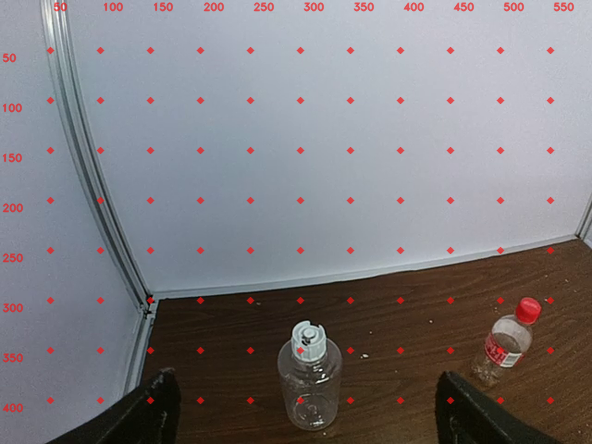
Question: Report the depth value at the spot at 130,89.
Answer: Around 38.0 cm

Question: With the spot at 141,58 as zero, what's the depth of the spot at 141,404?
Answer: Around -29.0 cm

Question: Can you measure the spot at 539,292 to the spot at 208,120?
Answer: Around 70.9 cm

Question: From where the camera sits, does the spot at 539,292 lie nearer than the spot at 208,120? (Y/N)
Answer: N

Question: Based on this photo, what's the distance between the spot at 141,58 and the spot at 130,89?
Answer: Around 4.9 cm

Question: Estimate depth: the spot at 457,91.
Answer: Around 44.8 cm

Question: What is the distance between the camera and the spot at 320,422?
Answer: Around 33.8 cm

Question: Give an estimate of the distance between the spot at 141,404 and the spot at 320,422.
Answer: Around 33.6 cm

